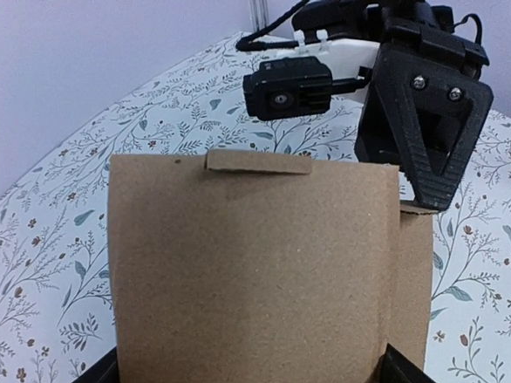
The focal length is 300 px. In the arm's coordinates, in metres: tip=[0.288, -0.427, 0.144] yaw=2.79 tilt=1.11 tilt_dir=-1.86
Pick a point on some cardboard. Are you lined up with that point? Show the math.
Cardboard: at (268, 272)
Going straight down, the gripper lands at: (254, 358)
Offset right in the picture: about 0.008 m
Offset up in the picture: about 0.017 m
Picture right, in the arm's axes = (cos(yaw), sin(yaw)) = (cos(2.79), sin(2.79)) = (-0.939, 0.344)
Picture up, in the arm's axes = (-sin(yaw), cos(yaw)) = (-0.344, -0.939)
Move = offset right * picture right + offset up * picture up = 0.008 * (-0.939, 0.344) + 0.017 * (-0.344, -0.939) = (-0.013, -0.013) m
Target = tip + move = (0.288, -0.427) + (-0.013, -0.013) = (0.275, -0.440) m
Length of the move = sqrt((-0.013)^2 + (-0.013)^2) = 0.018 m
Lined up (within 0.02 m)? 0.018 < 0.02, so yes
